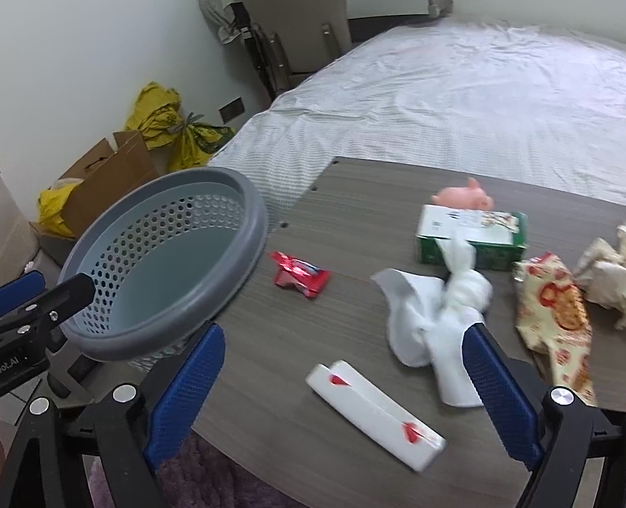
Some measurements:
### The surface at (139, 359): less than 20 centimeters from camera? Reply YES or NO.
NO

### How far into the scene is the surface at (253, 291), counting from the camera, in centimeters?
27.4 centimeters

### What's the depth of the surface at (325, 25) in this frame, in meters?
1.067 meters

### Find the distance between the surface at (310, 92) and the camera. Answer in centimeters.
78.8 centimeters

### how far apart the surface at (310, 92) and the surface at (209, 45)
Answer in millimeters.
1001 millimeters

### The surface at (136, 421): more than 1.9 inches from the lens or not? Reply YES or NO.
YES

